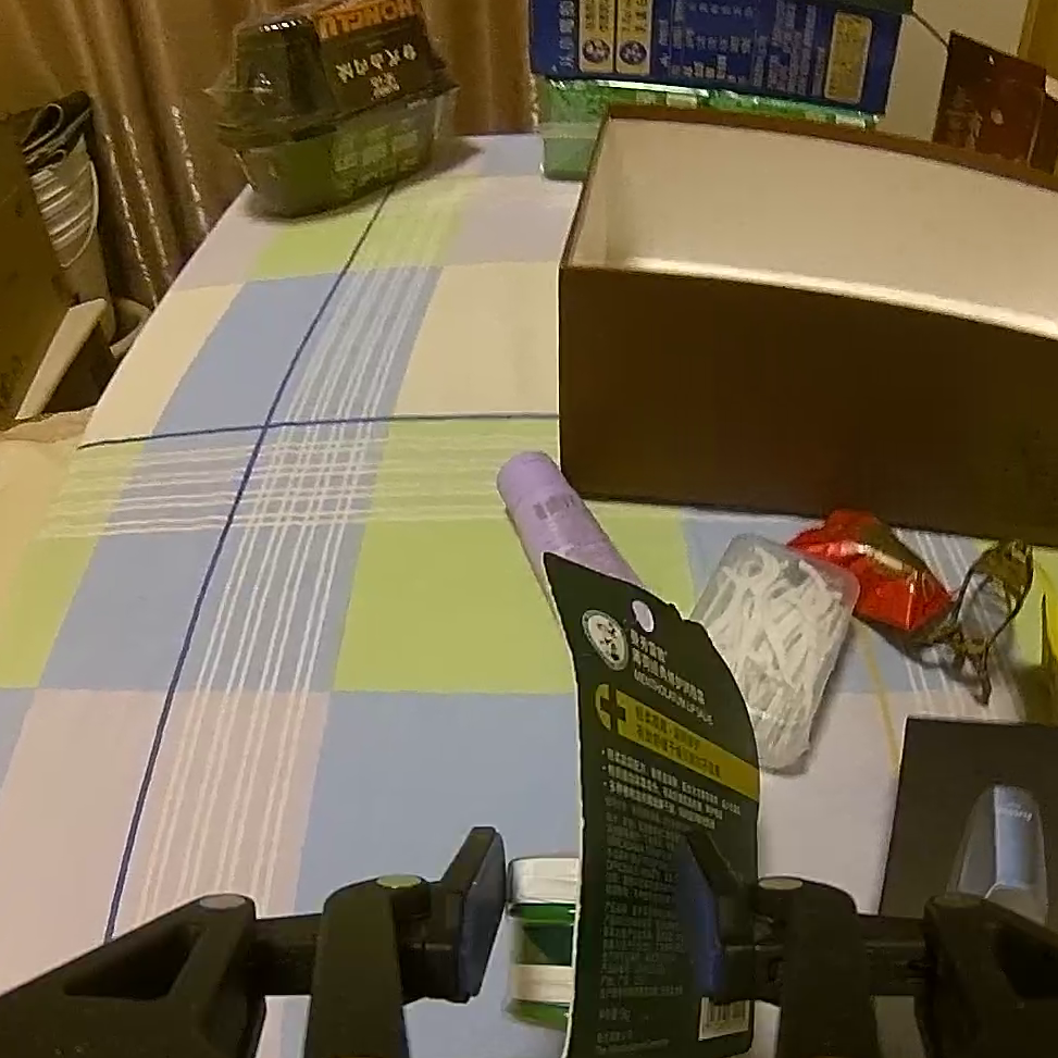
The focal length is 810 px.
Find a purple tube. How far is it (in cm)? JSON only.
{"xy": [551, 520], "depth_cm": 33.8}
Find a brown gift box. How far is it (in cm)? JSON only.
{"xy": [805, 319], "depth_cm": 28.4}
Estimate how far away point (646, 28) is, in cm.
47.4
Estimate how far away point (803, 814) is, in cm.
28.3
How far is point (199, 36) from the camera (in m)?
0.99
